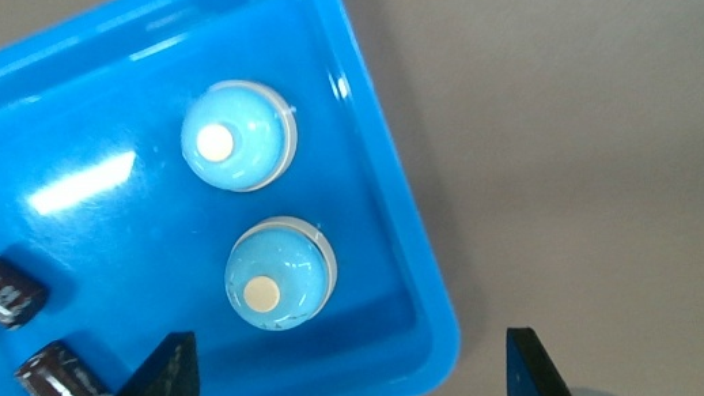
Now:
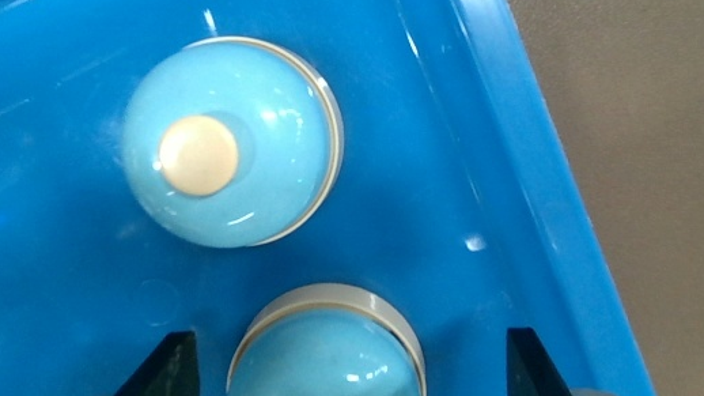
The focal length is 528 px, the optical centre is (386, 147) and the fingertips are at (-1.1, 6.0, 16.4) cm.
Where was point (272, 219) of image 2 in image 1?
[252, 176]
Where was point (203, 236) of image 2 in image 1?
[217, 182]
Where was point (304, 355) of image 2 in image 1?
[265, 248]
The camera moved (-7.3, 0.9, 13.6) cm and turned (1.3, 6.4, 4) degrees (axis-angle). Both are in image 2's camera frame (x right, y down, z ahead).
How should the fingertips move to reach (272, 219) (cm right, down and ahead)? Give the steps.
In image 1: (252, 176)
Lens distortion: small
With the camera's turn undone = (252, 176) rotated by (-1.3, -6.4, -4) degrees = (190, 201)
Disparity in x = 190 - 272 = -82 px
Pixels from centre = 190 - 386 = -196 px
Depth = (focal length * move right - pixels from centre * move ahead) / disparity = (528 * (-7.3) - (-196) * 13.6) / (-82) = (-3854.4 - (-2665.6)) / (-82) = -1188.8 / (-82) = 14.5 cm
Right of the camera = (x - centre x) * depth / focal length = (272 - 386) * 14.5 / 528 = -3.1 cm
Down from the camera = (y - centre y) * depth / focal length = (219 - 147) * 14.5 / 528 = 2.0 cm
Offset = (right, down, depth) - fingertips = (-3.1, 2.0, 14.5) - (-1.1, 6.0, 16.4) = (-2.0, -4.0, -1.9) cm
Between the fingers? no
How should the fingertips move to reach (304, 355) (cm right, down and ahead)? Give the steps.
In image 1: (265, 248)
Lens distortion: small
With the camera's turn undone = (265, 248) rotated by (-1.3, -6.4, -4) degrees = (208, 275)
Disparity in x = 208 - 304 = -96 px
Pixels from centre = 208 - 386 = -178 px
Depth = (focal length * move right - pixels from centre * move ahead) / disparity = (528 * (-7.3) - (-178) * 13.6) / (-96) = (-3854.4 - (-2420.8)) / (-96) = -1433.6 / (-96) = 14.9 cm
Right of the camera = (x - centre x) * depth / focal length = (304 - 386) * 14.9 / 528 = -2.3 cm
Down from the camera = (y - centre y) * depth / focal length = (355 - 147) * 14.9 / 528 = 5.9 cm
Offset = (right, down, depth) - fingertips = (-2.3, 5.9, 14.9) - (-1.1, 6.0, 16.4) = (-1.2, -0.1, -1.5) cm
Between the fingers? yes
